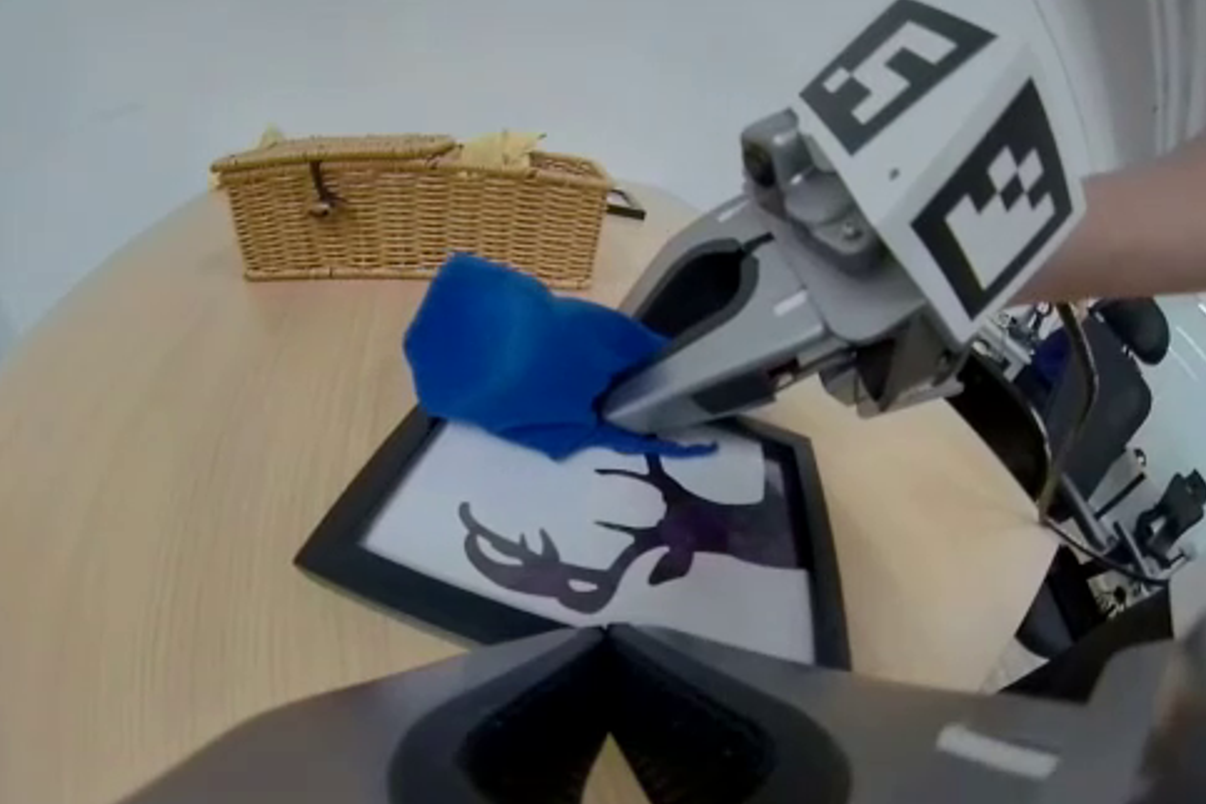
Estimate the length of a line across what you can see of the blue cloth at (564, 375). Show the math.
Physical span ≈ 6.3 cm
Edges: (538, 450), (590, 304)
Span in the image = √((590 − 538)² + (450 − 304)²) = 155 px
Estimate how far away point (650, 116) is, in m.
0.67
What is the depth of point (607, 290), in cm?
31.5
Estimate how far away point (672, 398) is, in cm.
14.0
